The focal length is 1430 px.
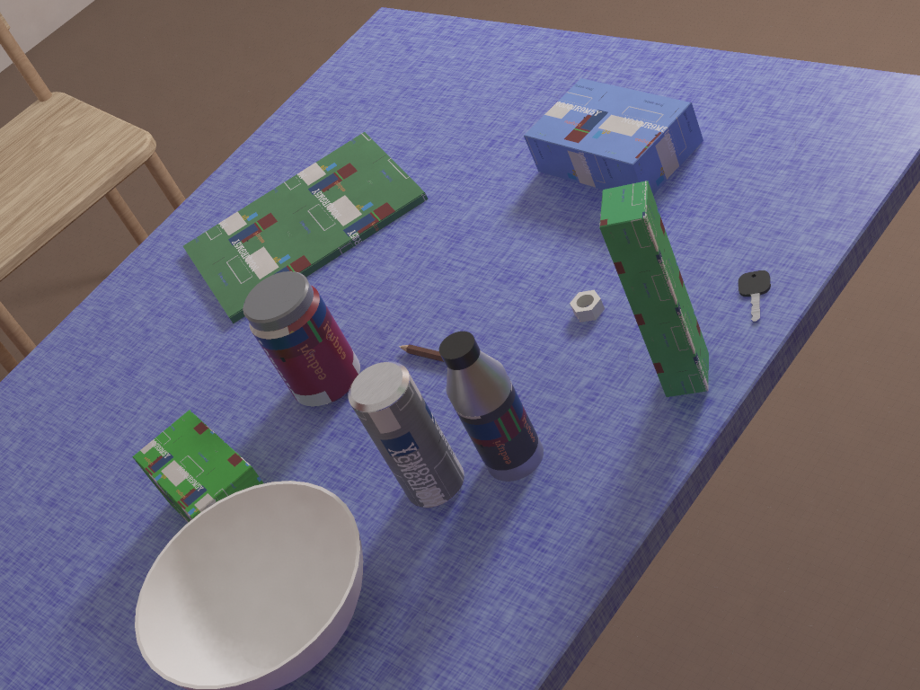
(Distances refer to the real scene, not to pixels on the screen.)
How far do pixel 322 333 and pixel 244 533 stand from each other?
0.200 meters

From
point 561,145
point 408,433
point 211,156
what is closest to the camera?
point 408,433

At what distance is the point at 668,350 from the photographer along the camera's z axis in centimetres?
116.3

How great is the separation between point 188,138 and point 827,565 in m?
2.035

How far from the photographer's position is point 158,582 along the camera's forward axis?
1.180 m

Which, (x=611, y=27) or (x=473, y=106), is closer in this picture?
(x=473, y=106)

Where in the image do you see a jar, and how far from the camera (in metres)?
(301, 339), 1.290 metres

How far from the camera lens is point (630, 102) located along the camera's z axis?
1.427 meters

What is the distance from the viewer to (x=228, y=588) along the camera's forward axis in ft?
3.971

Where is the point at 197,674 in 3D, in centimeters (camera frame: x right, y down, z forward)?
(-20.9, 26.2, 114.0)

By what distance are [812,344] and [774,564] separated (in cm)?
42.2

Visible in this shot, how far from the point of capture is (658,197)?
1389 mm

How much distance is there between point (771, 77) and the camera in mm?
1456

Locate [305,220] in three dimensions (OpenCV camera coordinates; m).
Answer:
(-0.168, -0.136, 1.561)

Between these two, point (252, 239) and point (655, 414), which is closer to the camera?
point (655, 414)

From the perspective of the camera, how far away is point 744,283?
4.134 feet

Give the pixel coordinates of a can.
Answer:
(406, 434)

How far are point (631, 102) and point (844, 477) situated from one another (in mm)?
876

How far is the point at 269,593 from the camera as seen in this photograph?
1206 millimetres
